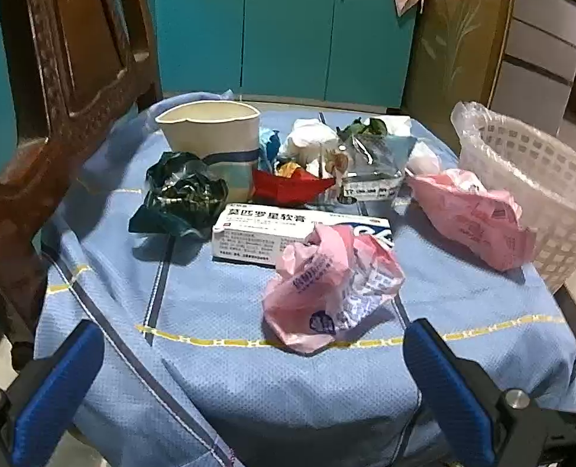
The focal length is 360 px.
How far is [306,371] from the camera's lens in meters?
0.200

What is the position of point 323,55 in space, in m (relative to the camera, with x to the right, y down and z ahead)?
(0.190, -0.868, 1.625)

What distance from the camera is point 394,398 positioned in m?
0.194

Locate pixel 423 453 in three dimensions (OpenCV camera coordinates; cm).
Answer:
(10.4, 16.2, 21.9)

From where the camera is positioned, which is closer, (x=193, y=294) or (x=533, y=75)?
(x=193, y=294)

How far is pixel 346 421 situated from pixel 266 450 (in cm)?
5.7

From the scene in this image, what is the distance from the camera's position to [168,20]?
1449 millimetres

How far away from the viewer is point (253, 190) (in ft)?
0.973

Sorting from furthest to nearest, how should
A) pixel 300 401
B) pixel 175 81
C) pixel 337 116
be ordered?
pixel 175 81 > pixel 337 116 > pixel 300 401

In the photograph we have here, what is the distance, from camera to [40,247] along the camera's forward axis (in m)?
0.209

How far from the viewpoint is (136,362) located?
0.179 metres

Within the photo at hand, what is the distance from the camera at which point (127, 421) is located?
169mm

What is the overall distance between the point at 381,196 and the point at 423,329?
0.672 ft

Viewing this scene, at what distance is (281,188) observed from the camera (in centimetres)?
28.8

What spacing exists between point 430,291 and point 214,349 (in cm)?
16.1

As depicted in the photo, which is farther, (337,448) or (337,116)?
(337,116)

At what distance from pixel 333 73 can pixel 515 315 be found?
66.69 inches
